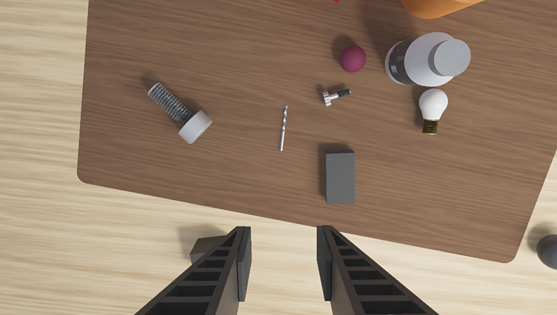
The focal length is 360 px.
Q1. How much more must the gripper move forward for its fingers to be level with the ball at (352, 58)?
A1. Close to 26.4 centimeters.

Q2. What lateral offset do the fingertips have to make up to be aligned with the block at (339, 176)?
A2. 6.7 centimeters right to line up with the block at (339, 176).

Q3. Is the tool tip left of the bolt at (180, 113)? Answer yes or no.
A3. no

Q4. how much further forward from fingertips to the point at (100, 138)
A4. 29.9 centimeters.

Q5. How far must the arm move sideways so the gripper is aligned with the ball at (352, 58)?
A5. 7.4 centimeters right to line up with the ball at (352, 58).

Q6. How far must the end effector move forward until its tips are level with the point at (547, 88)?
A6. The point at (547, 88): 29.2 centimeters.

